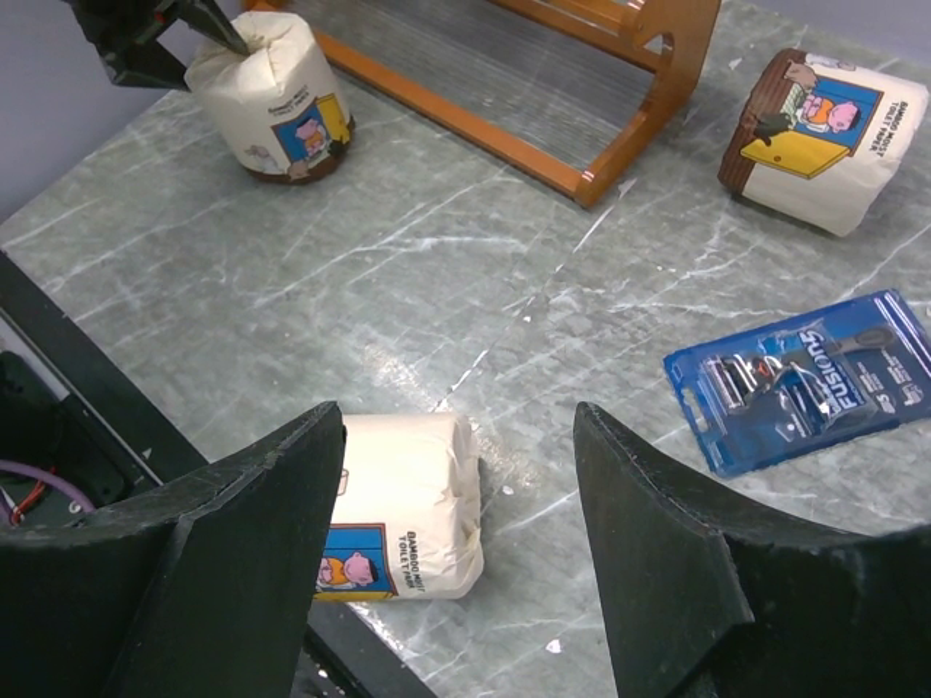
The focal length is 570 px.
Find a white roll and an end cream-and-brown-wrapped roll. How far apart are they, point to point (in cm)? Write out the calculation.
White roll: at (272, 101), depth ≈ 47.8 cm
End cream-and-brown-wrapped roll: at (829, 124), depth ≈ 40.8 cm
Gap in the image plane ≈ 42.9 cm
Depth gap = 47.8 - 40.8 = 7.0 cm
Straight-line distance = √(gap in the image plane² + depth gap²) = √(42.9² + 7.0²) = 43.5 cm
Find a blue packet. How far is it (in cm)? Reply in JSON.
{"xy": [780, 391], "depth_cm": 42.0}
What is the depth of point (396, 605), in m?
0.40
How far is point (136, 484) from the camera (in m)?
0.46
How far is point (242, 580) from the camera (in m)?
0.09
